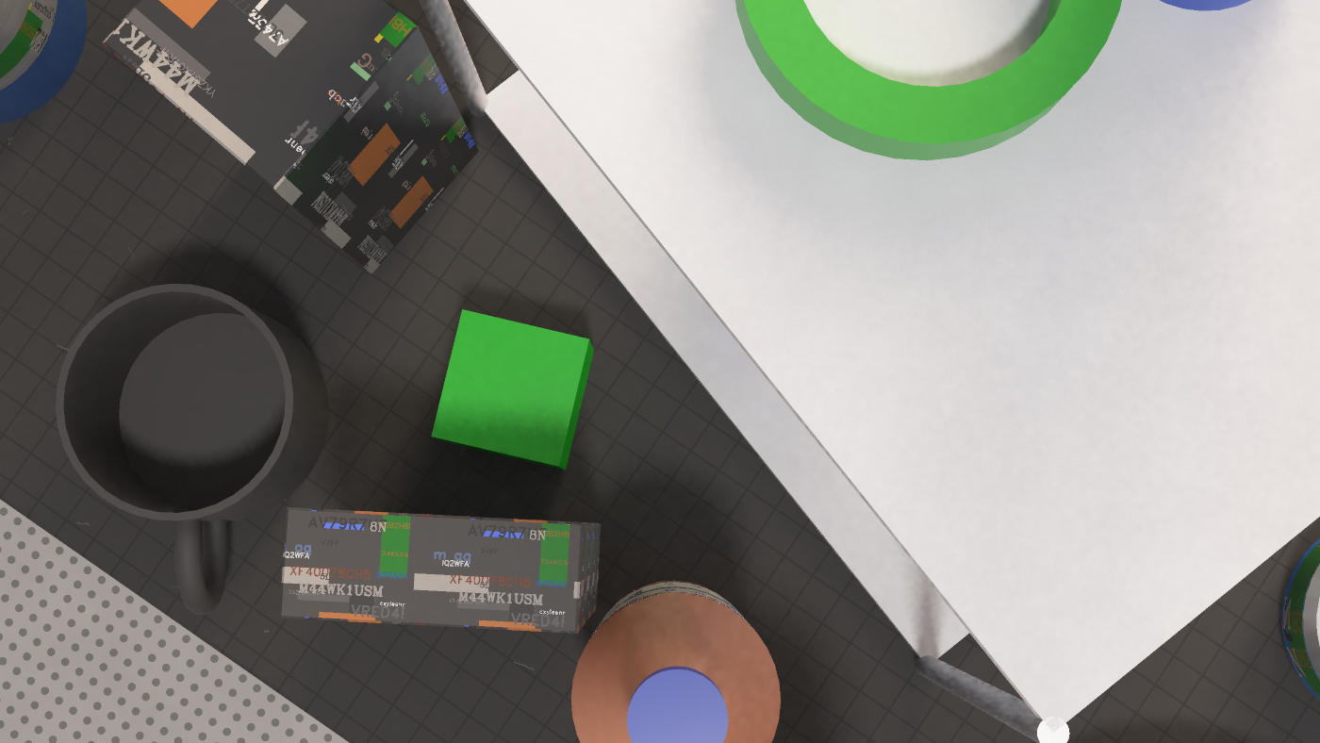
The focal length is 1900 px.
ok so the cube located at 513,389 and the box located at 311,105, which one is further away from the camera in this shot -> the cube
Estimate the distance that separates the box located at 311,105 and the cube located at 513,389. I need it in mm. No need to be exact. -> approximately 178 mm
Tell me: the spot at 992,605 or the spot at 505,432, which is nearer the camera? -> the spot at 992,605
